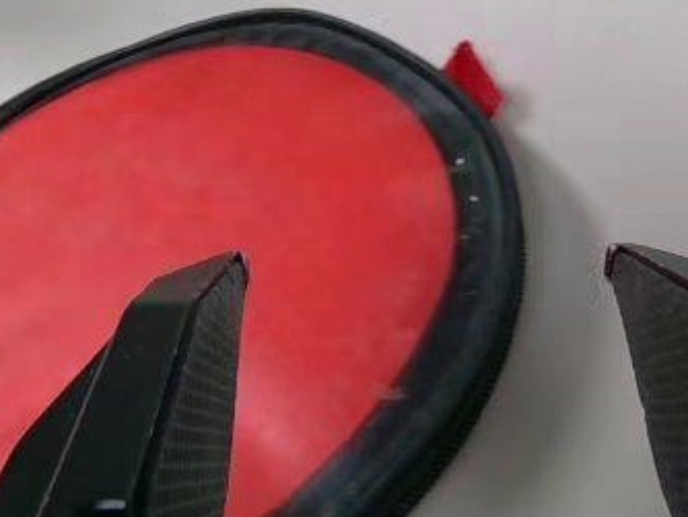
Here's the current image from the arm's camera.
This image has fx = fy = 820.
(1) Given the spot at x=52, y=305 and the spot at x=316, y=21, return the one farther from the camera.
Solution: spot at x=316, y=21
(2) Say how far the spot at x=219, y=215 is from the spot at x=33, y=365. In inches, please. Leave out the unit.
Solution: 2.2
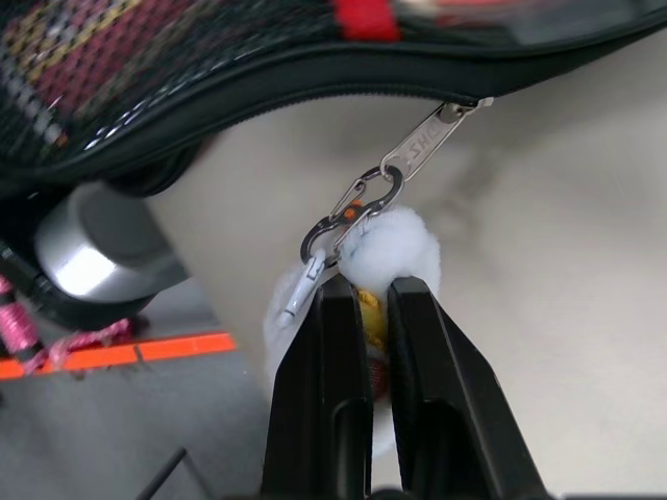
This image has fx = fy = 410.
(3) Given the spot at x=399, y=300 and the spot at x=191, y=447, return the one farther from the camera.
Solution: spot at x=191, y=447
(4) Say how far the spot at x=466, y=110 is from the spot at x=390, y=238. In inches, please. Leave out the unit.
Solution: 1.9
